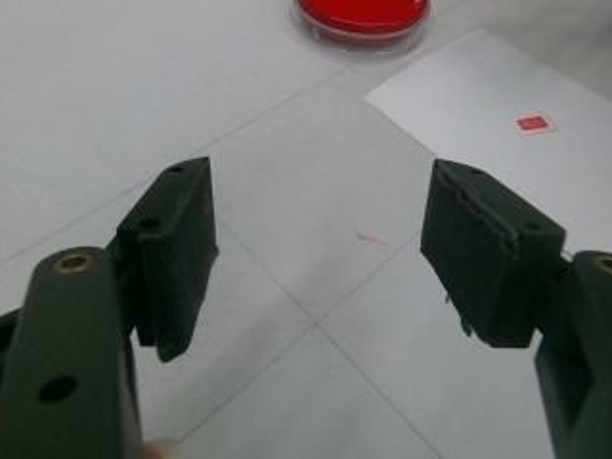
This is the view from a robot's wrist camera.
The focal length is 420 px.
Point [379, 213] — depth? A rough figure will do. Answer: ~17cm
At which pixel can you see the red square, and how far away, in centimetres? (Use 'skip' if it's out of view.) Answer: [534, 125], 21cm
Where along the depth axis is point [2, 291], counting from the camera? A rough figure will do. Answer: ~14cm
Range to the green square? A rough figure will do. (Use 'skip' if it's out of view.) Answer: skip
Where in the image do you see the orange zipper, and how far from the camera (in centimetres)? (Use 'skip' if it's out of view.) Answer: skip
